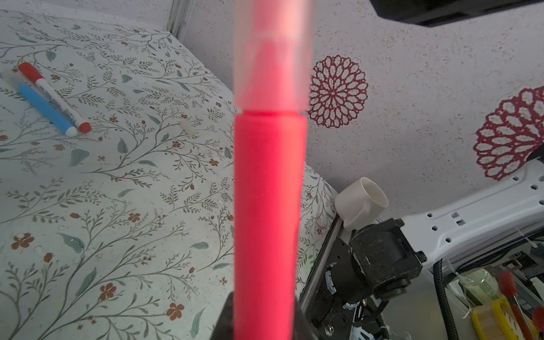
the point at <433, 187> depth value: 58.3 centimetres
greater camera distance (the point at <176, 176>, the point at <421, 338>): the point at <421, 338>
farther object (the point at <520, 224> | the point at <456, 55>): the point at <456, 55>
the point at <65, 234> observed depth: 25.5 centimetres
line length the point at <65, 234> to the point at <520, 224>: 54.1 centimetres
